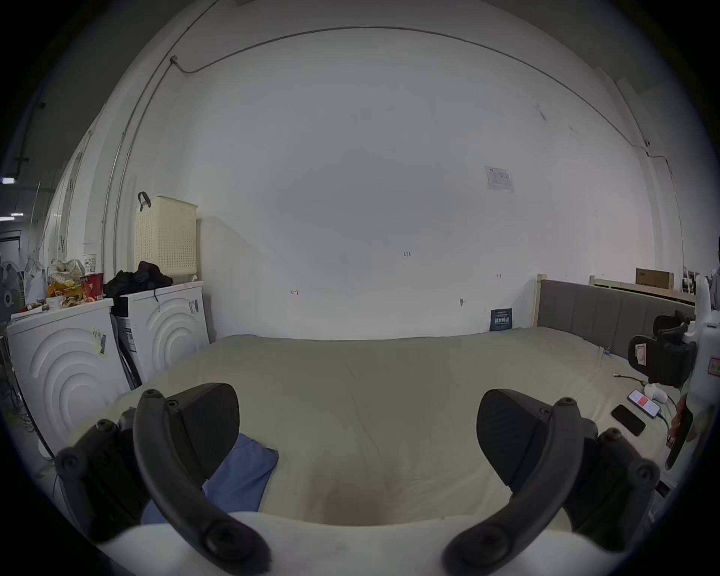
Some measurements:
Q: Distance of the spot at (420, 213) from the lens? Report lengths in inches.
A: 44.2 inches
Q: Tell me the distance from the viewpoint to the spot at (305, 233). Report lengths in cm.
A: 115.2 centimetres
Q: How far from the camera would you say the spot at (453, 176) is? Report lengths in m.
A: 1.090 metres
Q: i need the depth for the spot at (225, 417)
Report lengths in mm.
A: 68 millimetres
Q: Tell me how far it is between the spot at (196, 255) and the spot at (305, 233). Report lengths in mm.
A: 831 millimetres
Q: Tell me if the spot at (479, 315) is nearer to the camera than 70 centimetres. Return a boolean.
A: false
